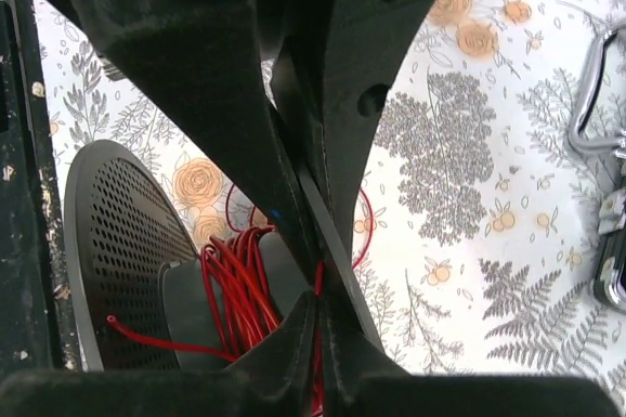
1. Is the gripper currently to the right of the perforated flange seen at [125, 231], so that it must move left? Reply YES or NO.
YES.
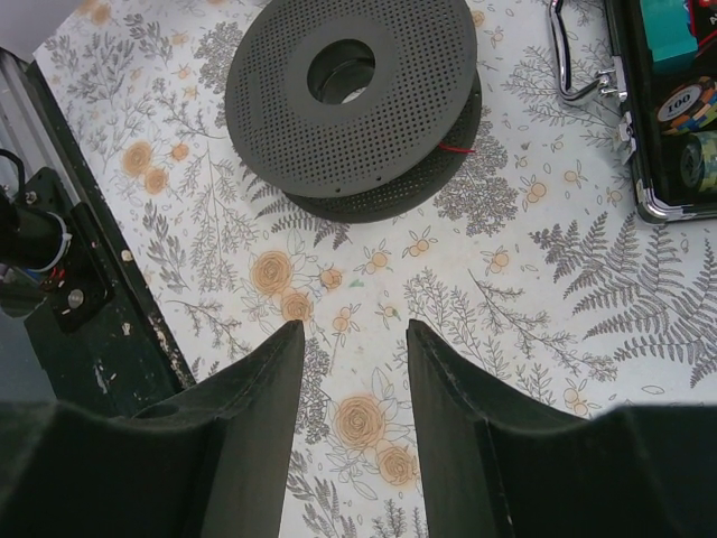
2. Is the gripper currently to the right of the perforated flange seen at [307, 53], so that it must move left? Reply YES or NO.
YES.
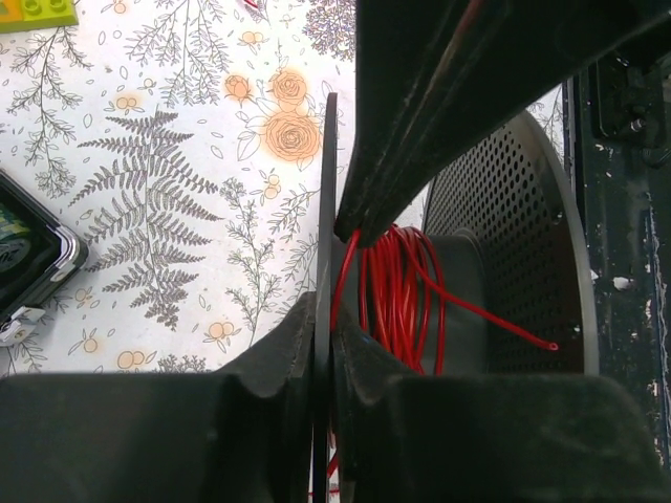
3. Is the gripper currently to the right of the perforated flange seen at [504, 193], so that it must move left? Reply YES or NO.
NO.
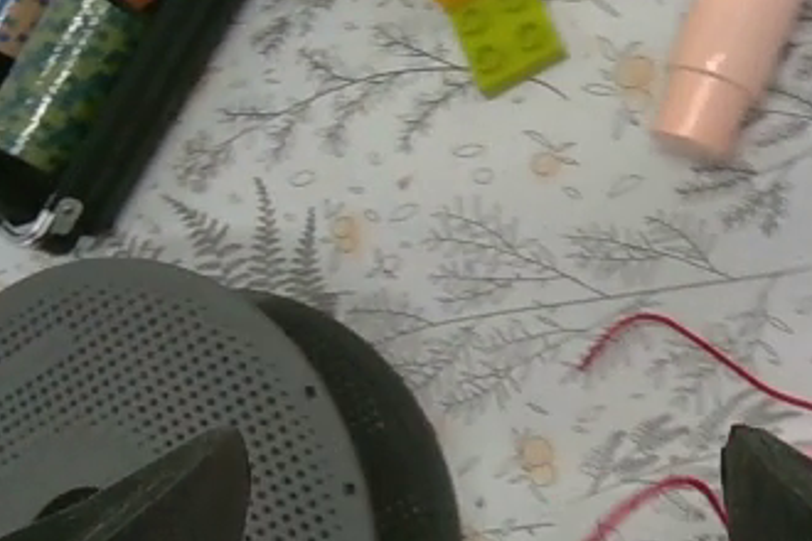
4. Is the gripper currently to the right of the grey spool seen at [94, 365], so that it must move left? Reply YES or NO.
YES.
